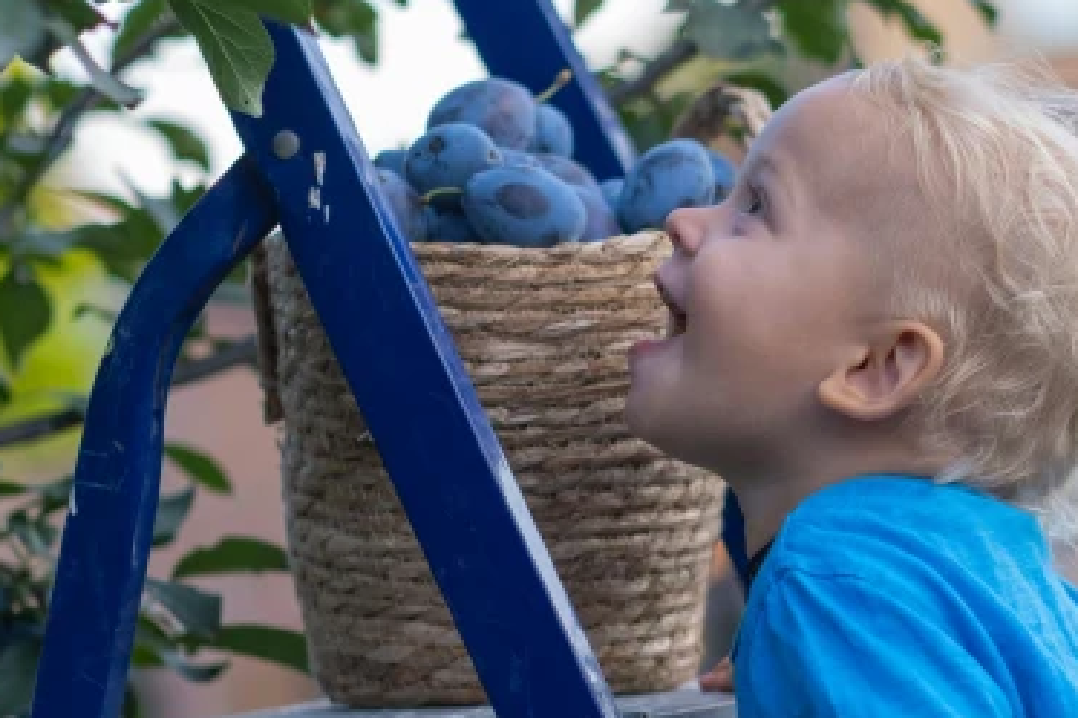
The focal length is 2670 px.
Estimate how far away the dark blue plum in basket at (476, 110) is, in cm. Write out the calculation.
Endpoints: (429, 112), (537, 138)
True size ≈ 7.0 cm
Size in the image = √((537 − 429)² + (138 − 112)²) = 111 px
Depth = focal length × true size ÷ size in the image = 2670 × 7.0 ÷ 111 = 168.4 cm
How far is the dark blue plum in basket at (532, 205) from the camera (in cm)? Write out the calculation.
Endpoints: (461, 204), (584, 204)
True size ≈ 7.4 cm
Size in the image = 584 − 461 = 123 px
Depth = focal length × true size ÷ size in the image = 2670 × 7.4 ÷ 123 = 160.6 cm
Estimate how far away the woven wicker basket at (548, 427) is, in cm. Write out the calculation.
Endpoints: (474, 245), (474, 705)
True size ≈ 27.9 cm
Size in the image = 705 − 245 = 460 px
Depth = focal length × true size ÷ size in the image = 2670 × 27.9 ÷ 460 = 161.9 cm
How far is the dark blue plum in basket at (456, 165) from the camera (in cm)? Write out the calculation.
Endpoints: (415, 192), (484, 132)
True size ≈ 5.6 cm
Size in the image = √((484 − 415)² + (192 − 132)²) = 91 px
Depth = focal length × true size ÷ size in the image = 2670 × 5.6 ÷ 91 = 164.3 cm
